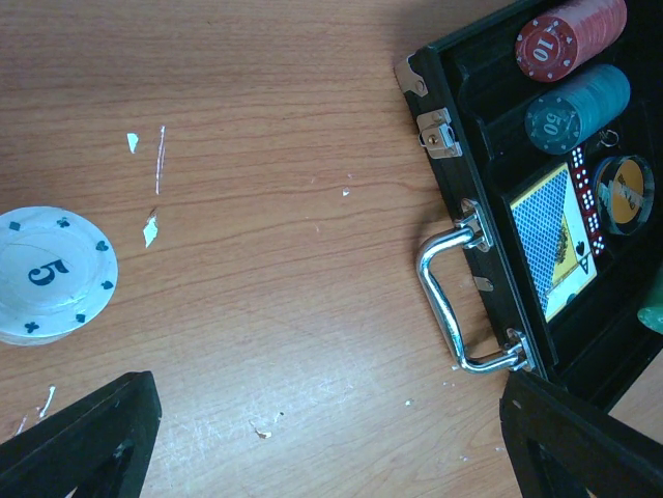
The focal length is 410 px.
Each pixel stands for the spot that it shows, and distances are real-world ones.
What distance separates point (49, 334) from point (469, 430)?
0.271 meters

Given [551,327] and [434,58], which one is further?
[551,327]

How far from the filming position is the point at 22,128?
155 millimetres

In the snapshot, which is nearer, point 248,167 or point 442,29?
point 248,167

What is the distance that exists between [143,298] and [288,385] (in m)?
0.088

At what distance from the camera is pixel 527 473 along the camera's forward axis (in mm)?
83

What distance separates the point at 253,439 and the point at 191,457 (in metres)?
0.032

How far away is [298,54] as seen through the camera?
0.660 feet

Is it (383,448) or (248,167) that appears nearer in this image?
(248,167)

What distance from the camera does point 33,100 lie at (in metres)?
0.155

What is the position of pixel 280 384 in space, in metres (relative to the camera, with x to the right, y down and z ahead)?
(-0.025, 0.071, 0.216)

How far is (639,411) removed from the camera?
1.301 feet

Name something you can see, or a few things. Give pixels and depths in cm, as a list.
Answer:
- card deck (554, 244): 26.8 cm

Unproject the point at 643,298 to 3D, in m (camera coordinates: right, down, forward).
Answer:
(0.265, 0.040, 0.336)

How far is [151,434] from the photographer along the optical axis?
0.305 ft

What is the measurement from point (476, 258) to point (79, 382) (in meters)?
0.225

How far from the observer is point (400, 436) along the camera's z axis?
0.848ft

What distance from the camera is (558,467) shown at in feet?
0.259
